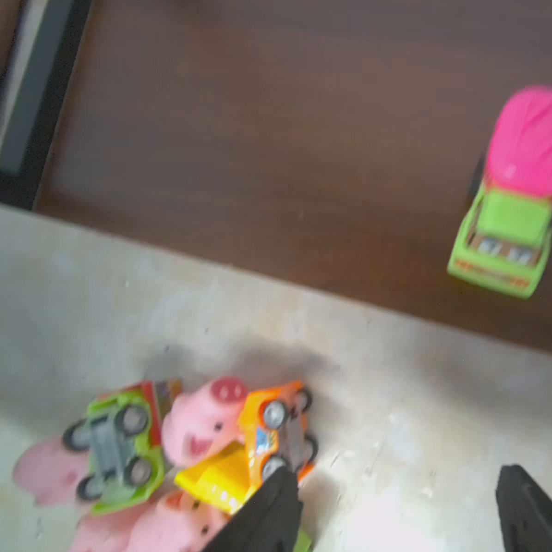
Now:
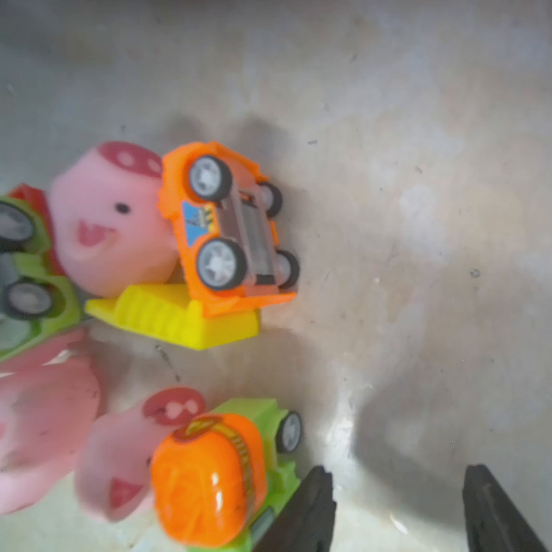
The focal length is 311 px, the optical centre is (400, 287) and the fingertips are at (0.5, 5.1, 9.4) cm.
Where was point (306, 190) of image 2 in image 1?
[328, 397]
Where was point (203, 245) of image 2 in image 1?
[267, 459]
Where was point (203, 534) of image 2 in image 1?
out of view
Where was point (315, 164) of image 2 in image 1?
[337, 381]
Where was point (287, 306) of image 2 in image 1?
[307, 475]
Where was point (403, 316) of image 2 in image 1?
[385, 492]
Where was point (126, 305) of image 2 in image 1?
[205, 482]
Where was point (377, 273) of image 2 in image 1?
[370, 460]
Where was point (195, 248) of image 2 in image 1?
[261, 459]
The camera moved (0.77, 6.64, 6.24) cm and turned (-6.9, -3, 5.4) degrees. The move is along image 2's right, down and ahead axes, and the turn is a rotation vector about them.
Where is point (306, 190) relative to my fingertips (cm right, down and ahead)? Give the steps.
Match in image 1: (328, 397)
Lens distortion: small, but non-square pixels can throw off triangulation
Depth by eye ≈ 10.4 cm
Right of the camera ≈ -3.2 cm
Down from the camera ≈ -3.0 cm
From the fingertips = (right, down, depth) - fingertips = (-3.2, -3.0, 10.4) - (0.5, 5.1, 9.4) = (-3.7, -8.1, 1.0) cm
Between the fingers? no
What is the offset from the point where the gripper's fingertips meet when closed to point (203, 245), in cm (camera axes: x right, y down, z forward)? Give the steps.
Match in image 1: (267, 459)
Lens distortion: small, but non-square pixels can throw off triangulation
Depth by eye ≈ 8.0 cm
Right of the camera = (x - centre x) × depth / focal length = (203 - 400) × 8.0 / 311 = -5.1 cm
Down from the camera = (y - centre y) × depth / focal length = (245 - 287) × 8.0 / 311 = -1.1 cm
From the fingertips = (right, down, depth) - fingertips = (-5.1, -1.1, 8.0) - (0.5, 5.1, 9.4) = (-5.6, -6.2, -1.4) cm
Between the fingers? no
